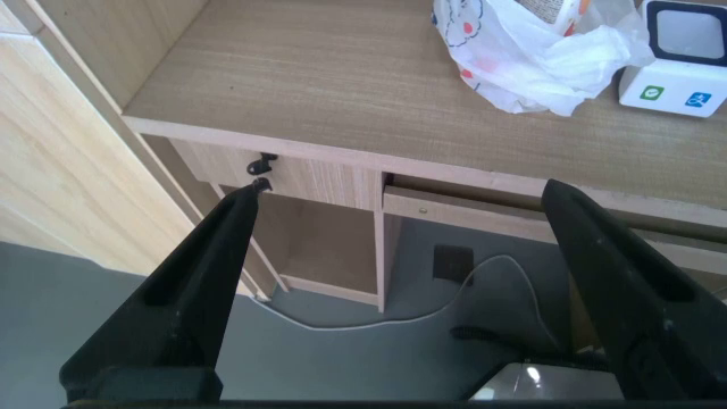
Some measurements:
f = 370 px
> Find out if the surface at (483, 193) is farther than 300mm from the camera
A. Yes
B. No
A
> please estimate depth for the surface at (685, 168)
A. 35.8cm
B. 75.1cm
A
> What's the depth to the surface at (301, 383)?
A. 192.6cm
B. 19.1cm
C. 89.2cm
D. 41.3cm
C
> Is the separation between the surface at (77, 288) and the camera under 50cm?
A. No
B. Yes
A
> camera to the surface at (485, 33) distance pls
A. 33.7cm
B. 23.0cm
A
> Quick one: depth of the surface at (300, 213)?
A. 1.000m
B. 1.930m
A
